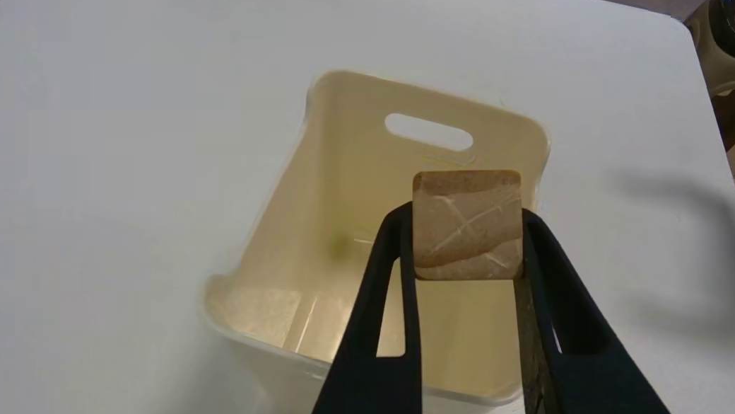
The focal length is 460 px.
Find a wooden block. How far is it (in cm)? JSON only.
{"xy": [468, 224], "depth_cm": 10.9}
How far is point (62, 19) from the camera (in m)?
0.361
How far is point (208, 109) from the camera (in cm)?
33.3
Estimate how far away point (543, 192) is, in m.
0.329
